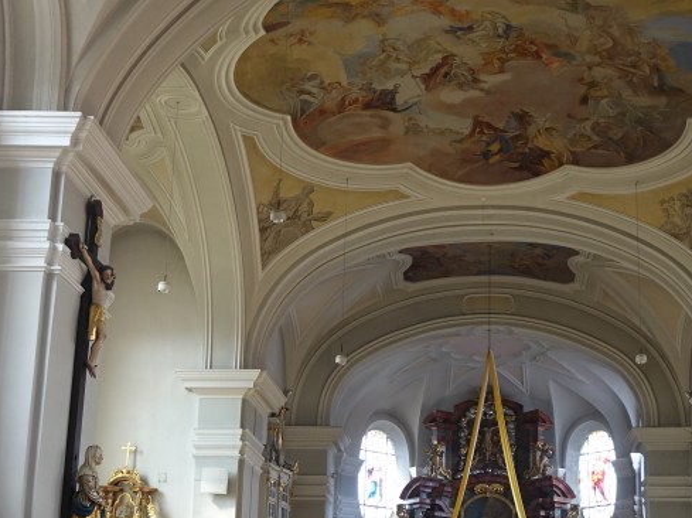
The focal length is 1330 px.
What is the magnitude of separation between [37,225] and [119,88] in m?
1.40

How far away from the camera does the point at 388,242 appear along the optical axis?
1694cm

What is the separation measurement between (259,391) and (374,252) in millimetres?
2417

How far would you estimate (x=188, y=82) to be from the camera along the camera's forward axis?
13376 mm

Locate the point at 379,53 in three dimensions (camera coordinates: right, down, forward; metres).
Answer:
(0.35, -2.05, 13.49)

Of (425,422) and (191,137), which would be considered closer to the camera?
(191,137)

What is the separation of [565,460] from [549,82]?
14.7 meters

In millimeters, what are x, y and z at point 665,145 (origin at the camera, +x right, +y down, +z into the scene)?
(3552, -1274, 14599)

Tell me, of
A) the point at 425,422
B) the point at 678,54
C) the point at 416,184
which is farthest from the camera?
the point at 425,422

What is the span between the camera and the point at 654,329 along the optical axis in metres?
19.3

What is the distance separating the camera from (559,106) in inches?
564

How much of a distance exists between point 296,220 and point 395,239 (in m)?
1.48

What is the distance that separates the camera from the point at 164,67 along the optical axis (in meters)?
10.2

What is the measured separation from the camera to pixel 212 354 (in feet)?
51.6

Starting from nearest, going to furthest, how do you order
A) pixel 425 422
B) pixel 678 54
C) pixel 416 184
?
pixel 678 54 → pixel 416 184 → pixel 425 422

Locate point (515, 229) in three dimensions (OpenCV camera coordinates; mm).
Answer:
(2163, -371, 16857)

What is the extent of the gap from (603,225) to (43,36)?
28.6 ft

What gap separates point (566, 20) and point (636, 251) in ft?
14.3

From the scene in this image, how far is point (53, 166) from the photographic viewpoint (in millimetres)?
9218

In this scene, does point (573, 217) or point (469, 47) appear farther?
point (573, 217)

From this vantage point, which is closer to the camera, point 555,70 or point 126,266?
point 555,70

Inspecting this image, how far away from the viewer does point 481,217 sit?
16.7 metres

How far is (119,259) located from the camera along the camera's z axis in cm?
1628
